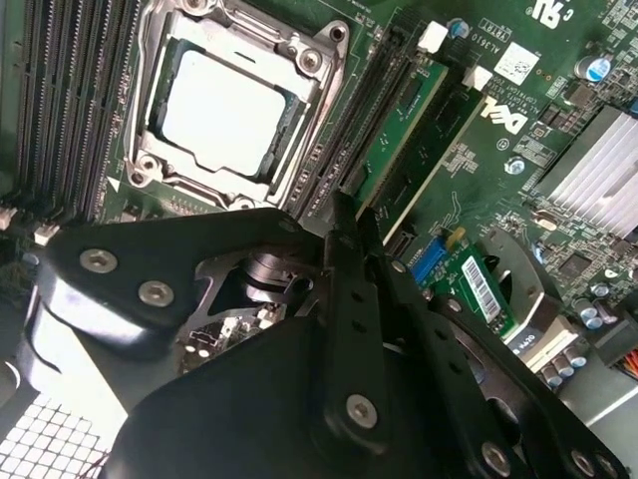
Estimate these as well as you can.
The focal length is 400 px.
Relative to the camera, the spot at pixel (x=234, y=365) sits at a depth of 7.2 cm.
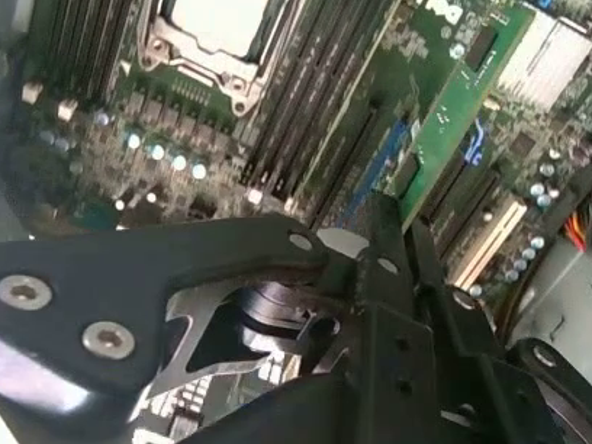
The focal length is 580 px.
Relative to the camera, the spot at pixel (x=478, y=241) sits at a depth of 35.0 cm.
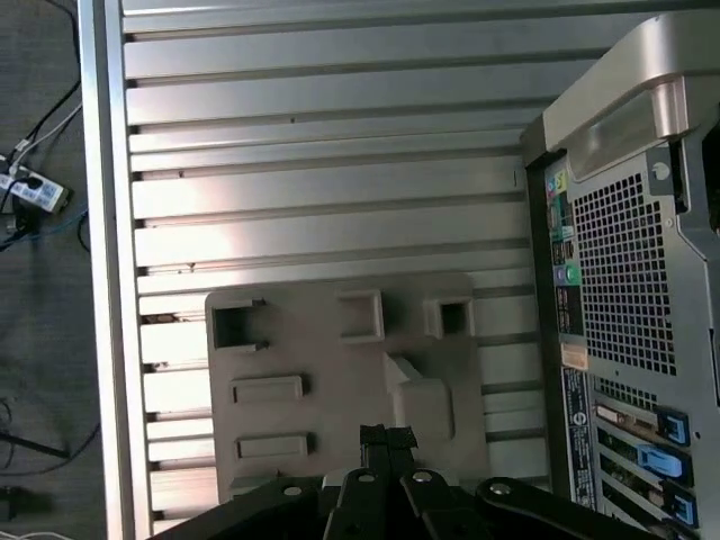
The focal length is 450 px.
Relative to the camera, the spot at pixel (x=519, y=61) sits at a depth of 37.9 cm.
